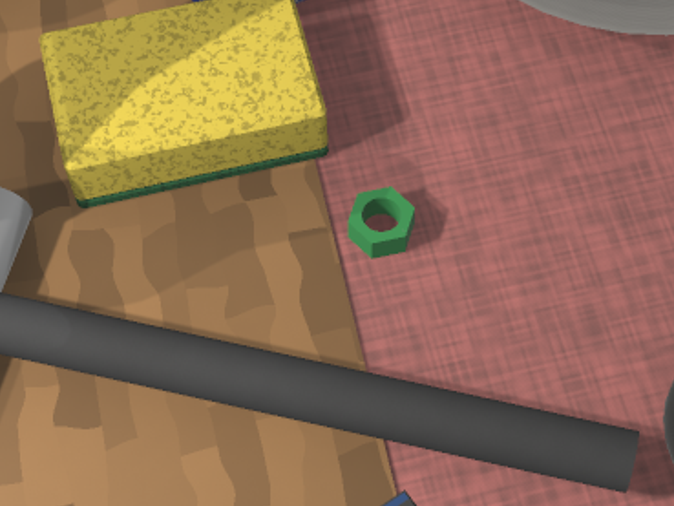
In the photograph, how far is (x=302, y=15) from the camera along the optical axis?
0.716 metres

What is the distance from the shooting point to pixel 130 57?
0.662 metres

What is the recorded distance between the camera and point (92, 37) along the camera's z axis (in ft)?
2.192

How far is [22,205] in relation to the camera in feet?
2.111

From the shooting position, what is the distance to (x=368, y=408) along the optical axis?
588mm

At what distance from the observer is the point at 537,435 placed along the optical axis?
22.78 inches
